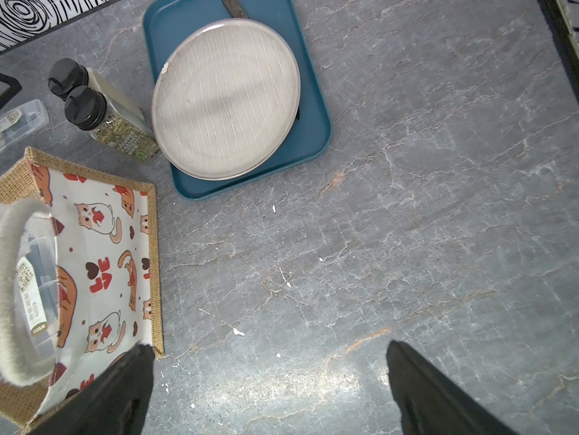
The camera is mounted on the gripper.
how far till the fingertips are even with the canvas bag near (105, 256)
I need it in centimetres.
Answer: About 14.1 centimetres.
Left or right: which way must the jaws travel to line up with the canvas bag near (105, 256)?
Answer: Pretty sure it's left.
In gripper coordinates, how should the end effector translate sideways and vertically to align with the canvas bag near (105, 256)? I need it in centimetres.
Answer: Move 17.0 centimetres to the left and 5.6 centimetres down.
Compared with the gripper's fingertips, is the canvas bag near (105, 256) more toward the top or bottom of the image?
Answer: The canvas bag near (105, 256) is closer to the top edge than the gripper's fingertips.
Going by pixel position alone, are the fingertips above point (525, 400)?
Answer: Yes.
